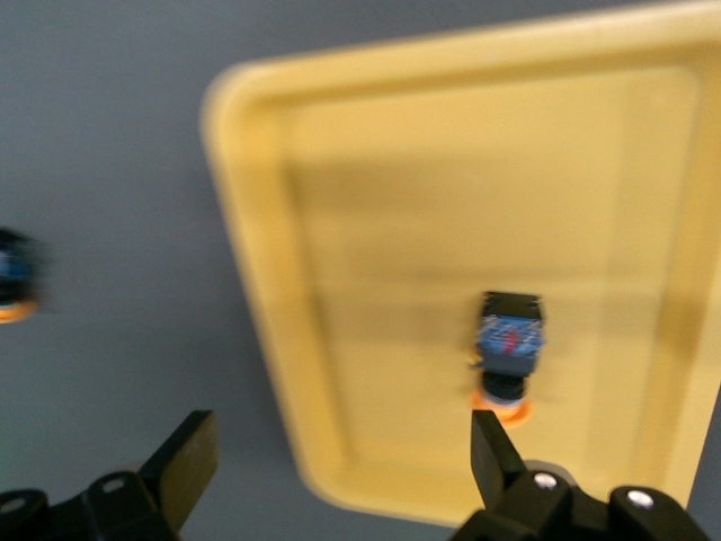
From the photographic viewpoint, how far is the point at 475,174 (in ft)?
0.79

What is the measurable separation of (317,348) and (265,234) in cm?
9.9

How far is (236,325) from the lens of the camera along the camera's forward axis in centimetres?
34.4

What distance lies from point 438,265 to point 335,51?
0.14 metres

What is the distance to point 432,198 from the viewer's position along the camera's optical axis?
0.25 metres

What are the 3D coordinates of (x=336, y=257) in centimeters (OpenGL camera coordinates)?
(-1.8, 1.0, -28.8)

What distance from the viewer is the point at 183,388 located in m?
0.40

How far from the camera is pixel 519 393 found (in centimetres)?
26.4

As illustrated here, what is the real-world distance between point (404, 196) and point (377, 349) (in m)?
0.12

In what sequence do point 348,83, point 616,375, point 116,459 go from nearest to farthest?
point 348,83
point 616,375
point 116,459

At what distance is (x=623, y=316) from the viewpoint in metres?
0.26

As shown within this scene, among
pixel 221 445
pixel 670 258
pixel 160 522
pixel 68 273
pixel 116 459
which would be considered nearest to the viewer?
pixel 160 522

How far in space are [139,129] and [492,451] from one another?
11.39 inches

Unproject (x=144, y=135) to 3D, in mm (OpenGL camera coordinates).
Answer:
(-147, 91, -290)

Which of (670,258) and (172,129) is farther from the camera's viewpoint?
(172,129)

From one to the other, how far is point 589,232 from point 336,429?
238 mm

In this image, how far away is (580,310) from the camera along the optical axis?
0.26 metres

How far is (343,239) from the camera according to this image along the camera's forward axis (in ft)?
0.92

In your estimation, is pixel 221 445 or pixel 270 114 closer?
pixel 270 114

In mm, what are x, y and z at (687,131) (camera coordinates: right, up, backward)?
(155, 67, -207)

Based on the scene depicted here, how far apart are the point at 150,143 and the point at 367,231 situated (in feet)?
0.52

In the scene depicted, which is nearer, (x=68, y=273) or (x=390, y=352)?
(x=390, y=352)

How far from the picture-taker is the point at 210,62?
10.07 inches
